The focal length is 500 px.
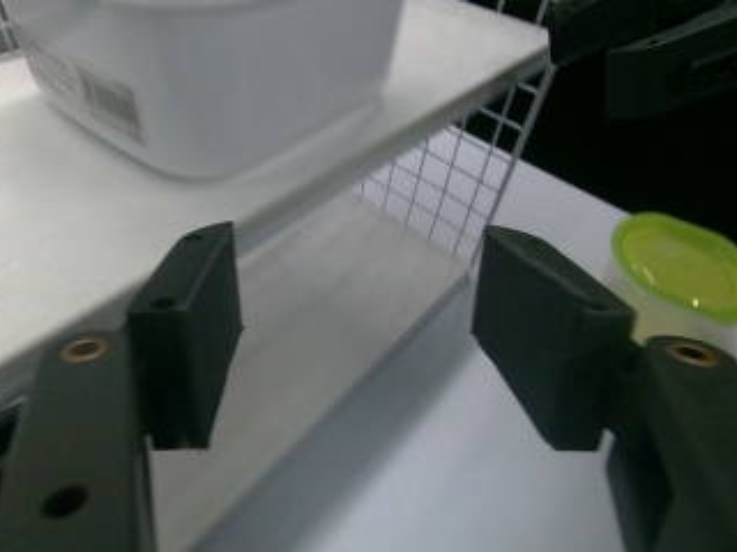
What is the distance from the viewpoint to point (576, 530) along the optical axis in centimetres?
30.5

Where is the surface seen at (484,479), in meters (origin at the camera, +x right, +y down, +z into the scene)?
(0.071, 0.127, 0.317)

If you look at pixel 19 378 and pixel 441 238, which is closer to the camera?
pixel 19 378

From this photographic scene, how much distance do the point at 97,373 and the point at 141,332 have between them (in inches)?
0.43

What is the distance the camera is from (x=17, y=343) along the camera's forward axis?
0.109m

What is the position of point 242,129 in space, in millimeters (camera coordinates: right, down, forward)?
(-42, -49, 165)

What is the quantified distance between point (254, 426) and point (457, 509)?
0.131 m

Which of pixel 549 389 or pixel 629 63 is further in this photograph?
pixel 629 63

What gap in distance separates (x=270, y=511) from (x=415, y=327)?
0.167 meters

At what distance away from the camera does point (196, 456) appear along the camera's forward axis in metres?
0.281

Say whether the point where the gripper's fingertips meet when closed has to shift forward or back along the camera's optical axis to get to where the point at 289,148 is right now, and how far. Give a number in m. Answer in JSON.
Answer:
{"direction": "forward", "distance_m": 0.076}

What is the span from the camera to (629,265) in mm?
381

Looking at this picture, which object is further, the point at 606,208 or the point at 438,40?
the point at 606,208

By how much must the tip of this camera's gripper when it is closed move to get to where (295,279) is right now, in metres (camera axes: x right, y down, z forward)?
(-0.052, 0.007, 0.277)

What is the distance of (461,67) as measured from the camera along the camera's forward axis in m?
0.246

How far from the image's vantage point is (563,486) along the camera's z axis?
1.057ft

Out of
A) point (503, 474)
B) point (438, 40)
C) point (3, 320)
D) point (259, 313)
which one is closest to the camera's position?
point (3, 320)

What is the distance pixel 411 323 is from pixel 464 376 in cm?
5.3

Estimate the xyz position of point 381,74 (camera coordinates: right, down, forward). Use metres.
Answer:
(0.005, -0.085, 0.213)

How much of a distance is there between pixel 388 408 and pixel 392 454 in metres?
0.032

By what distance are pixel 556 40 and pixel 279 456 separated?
10.02 inches

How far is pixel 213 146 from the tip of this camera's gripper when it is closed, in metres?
0.083

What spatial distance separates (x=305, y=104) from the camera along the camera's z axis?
180mm

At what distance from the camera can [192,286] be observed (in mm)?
80

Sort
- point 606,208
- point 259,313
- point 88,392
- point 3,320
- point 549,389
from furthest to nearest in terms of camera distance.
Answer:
point 606,208
point 259,313
point 3,320
point 549,389
point 88,392

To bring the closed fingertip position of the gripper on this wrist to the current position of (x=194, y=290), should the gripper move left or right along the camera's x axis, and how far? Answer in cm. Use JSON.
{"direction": "left", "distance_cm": 2.4}

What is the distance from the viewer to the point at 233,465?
28.1cm
